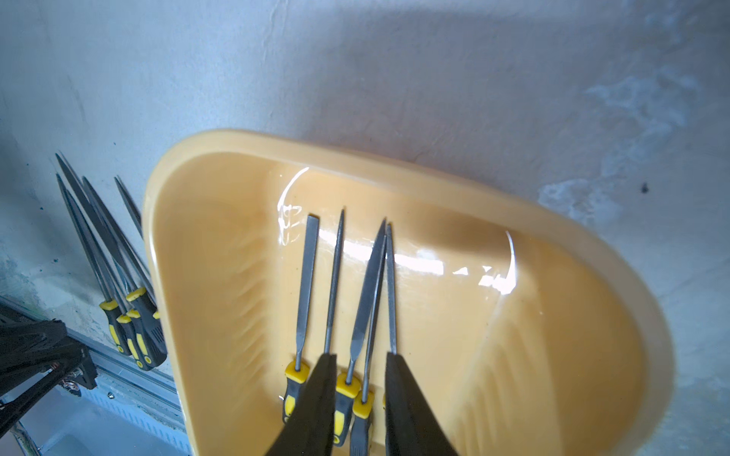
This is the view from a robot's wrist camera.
(1) Compute the distance along the gripper's forward axis from the finger tips to the stored files seen at x=307, y=276. Roughly is fine. Reply in plain English.
Solution: 7 centimeters more.
(2) Give the horizontal offset in the image from the fingertips to the stored files seen at x=307, y=276. Roughly is fine. Reply in plain English.
Solution: I'd say 3 centimeters left.
